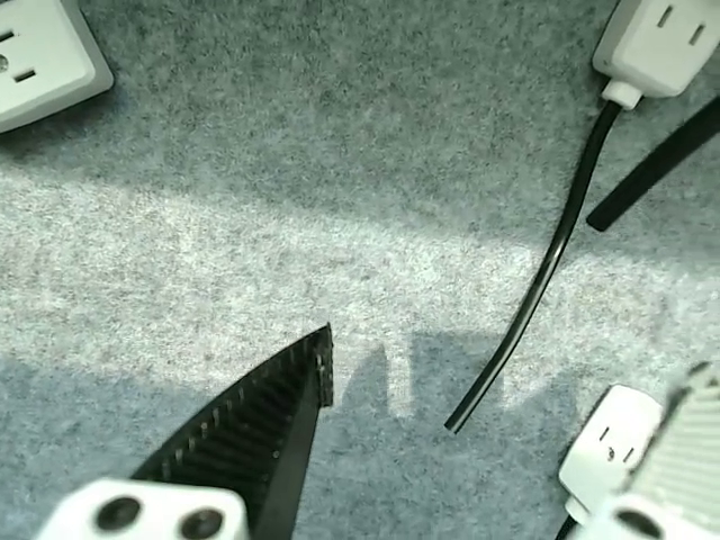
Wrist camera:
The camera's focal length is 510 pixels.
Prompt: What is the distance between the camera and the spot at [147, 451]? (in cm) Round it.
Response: 21 centimeters.

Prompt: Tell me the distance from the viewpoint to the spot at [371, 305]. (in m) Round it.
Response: 0.20 meters.

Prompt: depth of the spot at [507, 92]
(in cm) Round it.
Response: 18 centimeters.

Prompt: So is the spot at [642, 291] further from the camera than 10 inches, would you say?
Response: No.

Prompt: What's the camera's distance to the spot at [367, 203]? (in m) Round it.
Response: 0.19 meters.

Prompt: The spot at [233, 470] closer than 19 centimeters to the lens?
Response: Yes.

